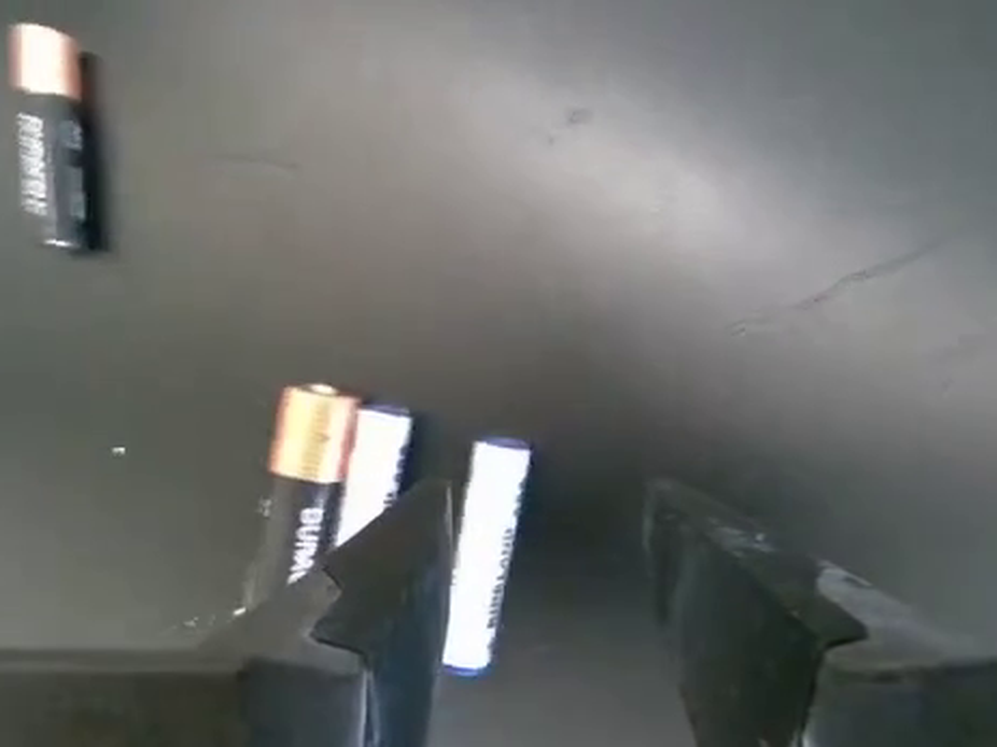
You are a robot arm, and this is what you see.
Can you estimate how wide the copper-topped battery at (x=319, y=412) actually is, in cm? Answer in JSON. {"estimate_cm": 1.3}
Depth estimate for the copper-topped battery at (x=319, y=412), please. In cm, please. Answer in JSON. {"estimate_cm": 12.1}
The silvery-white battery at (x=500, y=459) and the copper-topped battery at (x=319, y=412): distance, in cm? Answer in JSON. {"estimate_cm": 3.3}
